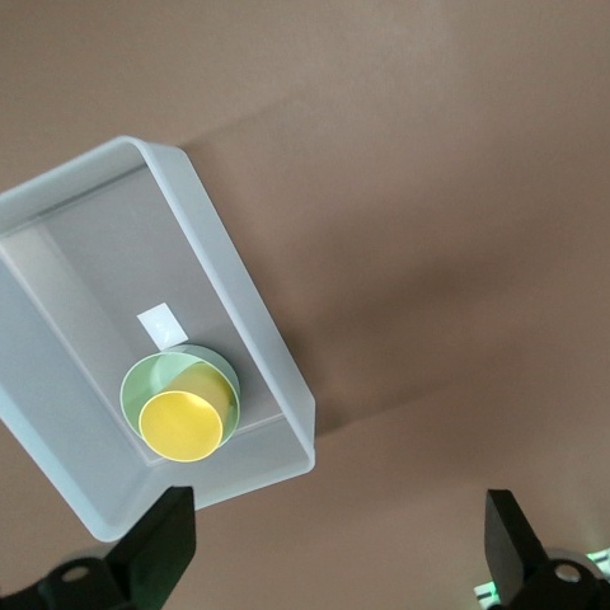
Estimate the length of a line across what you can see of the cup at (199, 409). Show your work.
Physical span ~ 8.7 cm
Edges: (152, 449), (228, 386)
Span in the image = sqrt((228 - 152)**2 + (449 - 386)**2) = 99 px
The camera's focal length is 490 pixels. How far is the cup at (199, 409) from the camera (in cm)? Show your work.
Depth = focal length * physical span / span in the image = 490 * 8.7 / 99 = 43.1 cm
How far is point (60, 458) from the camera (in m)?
0.47
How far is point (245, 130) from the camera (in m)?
0.45
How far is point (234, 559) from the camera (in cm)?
62.9
